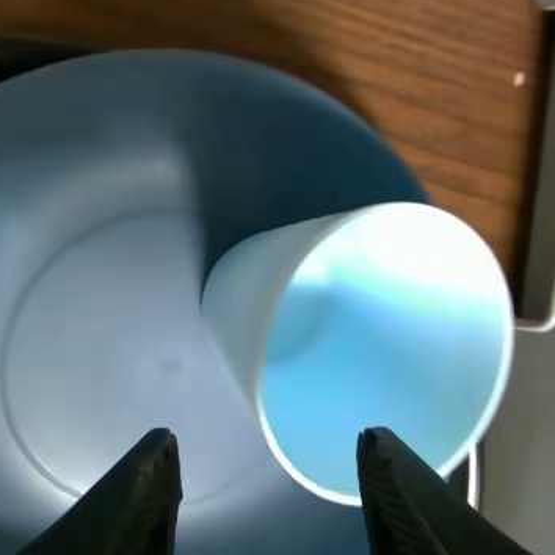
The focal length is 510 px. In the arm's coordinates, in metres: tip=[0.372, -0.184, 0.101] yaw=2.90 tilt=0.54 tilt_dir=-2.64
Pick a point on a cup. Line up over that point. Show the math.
Cup: at (358, 314)
Going straight down, the gripper lands at: (155, 337)
Offset right in the image ~ 0.063 m
Offset up in the image ~ 0.011 m
Image right, in the arm's axes = (cos(yaw), sin(yaw)) = (cos(2.90), sin(2.90)) = (-0.971, 0.239)
Image up, in the arm's axes = (-sin(yaw), cos(yaw)) = (-0.239, -0.971)
Move = offset right * image right + offset up * image up = 0.063 * (-0.971, 0.239) + 0.011 * (-0.239, -0.971) = (-0.064, 0.004) m
New position = tip + move = (0.372, -0.184) + (-0.064, 0.004) = (0.308, -0.180) m
Length of the move = sqrt((-0.064)**2 + 0.004**2) = 0.064 m
Lined up already (within 0.02 m)? 0.064 >= 0.02, so no
